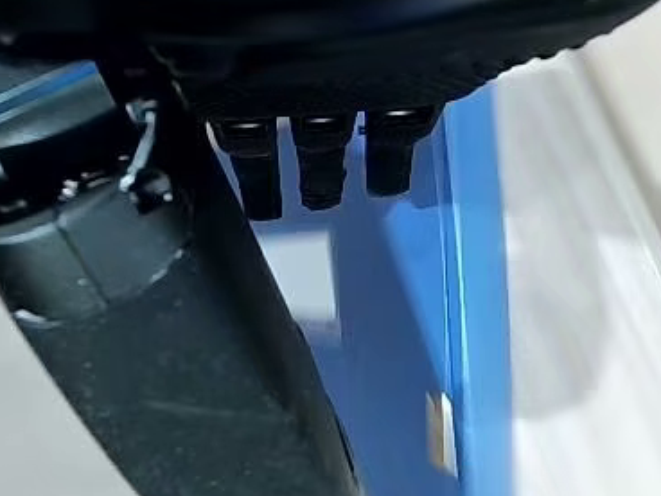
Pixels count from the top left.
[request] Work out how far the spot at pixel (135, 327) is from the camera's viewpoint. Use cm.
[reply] 5.9 cm.
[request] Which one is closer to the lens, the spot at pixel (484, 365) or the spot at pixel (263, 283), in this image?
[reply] The spot at pixel (263, 283).
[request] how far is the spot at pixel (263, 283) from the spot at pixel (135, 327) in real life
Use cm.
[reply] 1.8 cm.
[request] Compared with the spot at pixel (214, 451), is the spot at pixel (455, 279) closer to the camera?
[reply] No.
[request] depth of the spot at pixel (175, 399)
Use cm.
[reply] 6.5 cm.
